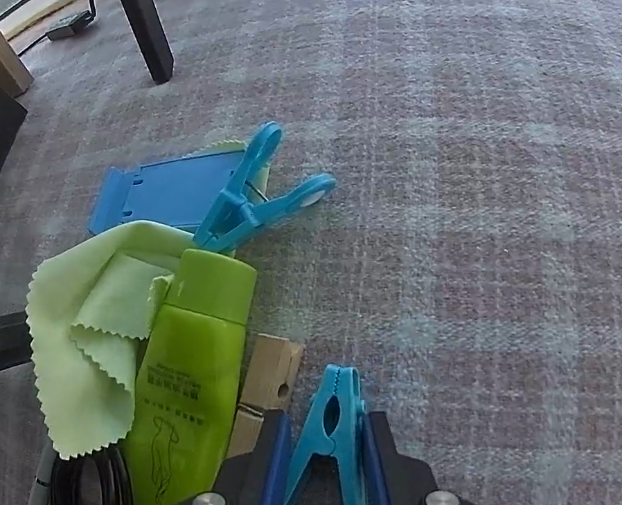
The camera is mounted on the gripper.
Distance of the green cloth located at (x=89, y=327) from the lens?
0.125 metres, roughly.
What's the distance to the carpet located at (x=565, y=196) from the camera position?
It's about 0.131 metres away.
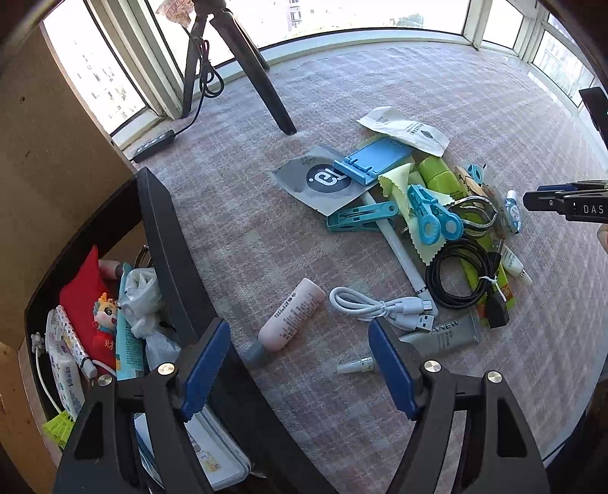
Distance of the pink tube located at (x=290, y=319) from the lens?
0.148 metres, roughly.
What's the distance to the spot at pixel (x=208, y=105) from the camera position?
It's about 0.262 metres away.
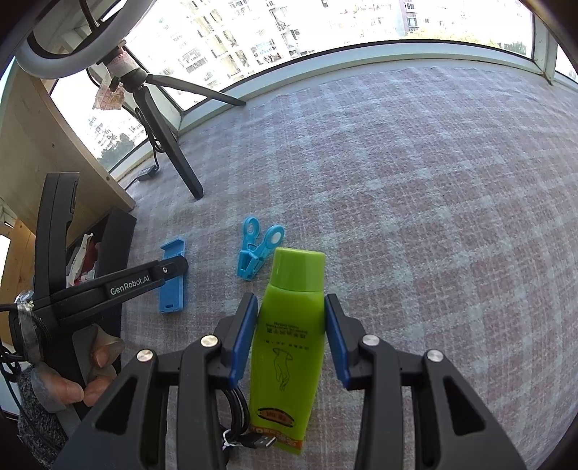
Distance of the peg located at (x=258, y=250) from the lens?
0.171 metres, roughly.
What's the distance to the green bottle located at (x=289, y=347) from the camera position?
It's about 0.102 metres away.
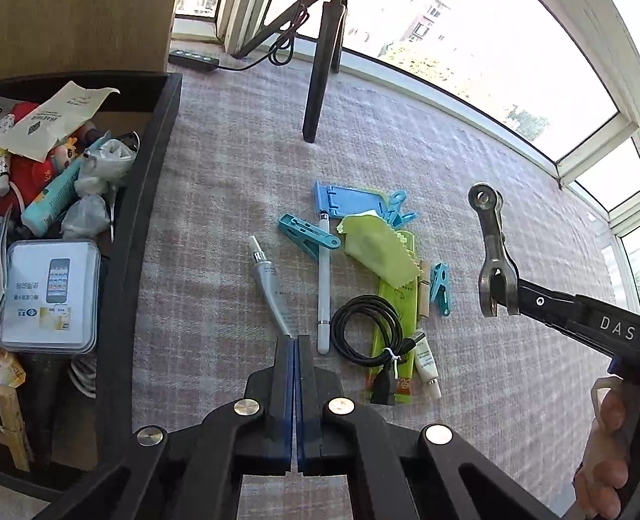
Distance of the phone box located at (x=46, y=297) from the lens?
0.123 metres, roughly.
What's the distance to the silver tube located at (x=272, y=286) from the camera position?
It's about 0.236 metres away.
